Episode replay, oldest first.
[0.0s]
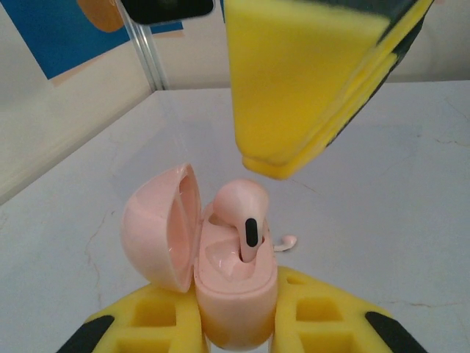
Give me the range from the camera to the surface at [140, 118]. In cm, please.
63.7
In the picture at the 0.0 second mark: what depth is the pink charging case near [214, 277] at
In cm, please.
6.6
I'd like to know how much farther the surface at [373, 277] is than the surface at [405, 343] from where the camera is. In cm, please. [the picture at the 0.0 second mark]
19.5
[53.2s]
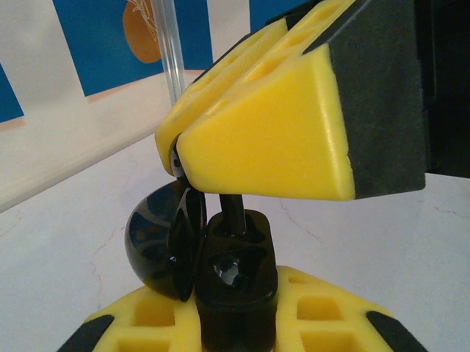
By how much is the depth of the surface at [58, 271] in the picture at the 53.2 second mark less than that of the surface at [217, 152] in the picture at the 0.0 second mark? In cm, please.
11.3
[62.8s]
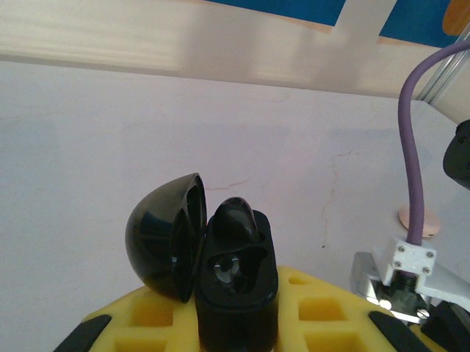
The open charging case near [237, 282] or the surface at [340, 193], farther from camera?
surface at [340, 193]
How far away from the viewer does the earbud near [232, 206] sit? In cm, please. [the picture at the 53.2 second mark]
8.3
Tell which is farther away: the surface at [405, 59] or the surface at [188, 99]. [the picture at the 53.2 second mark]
surface at [188, 99]
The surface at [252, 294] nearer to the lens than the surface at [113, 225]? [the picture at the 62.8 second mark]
Yes
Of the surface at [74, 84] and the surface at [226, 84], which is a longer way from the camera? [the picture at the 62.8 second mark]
surface at [226, 84]
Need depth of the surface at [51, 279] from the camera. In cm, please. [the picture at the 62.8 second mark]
22.2
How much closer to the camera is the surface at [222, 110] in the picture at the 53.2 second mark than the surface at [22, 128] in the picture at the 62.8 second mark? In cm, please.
27.6
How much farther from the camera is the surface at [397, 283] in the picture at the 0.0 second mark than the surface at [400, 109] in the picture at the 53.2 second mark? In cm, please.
17.0
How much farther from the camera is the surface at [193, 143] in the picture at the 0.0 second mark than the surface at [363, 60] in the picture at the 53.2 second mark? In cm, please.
43.9
